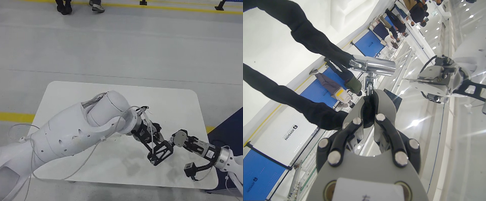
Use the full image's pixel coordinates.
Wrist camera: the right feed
Query: Estimate depth: the lock at (x=375, y=66). (in cm)
Result: 10cm
Query: Estimate depth: point (x=383, y=68). (in cm)
Result: 10cm
Query: Estimate depth: point (x=277, y=118). (in cm)
Result: 219cm
Query: Estimate depth: point (x=343, y=26). (in cm)
Result: 36cm
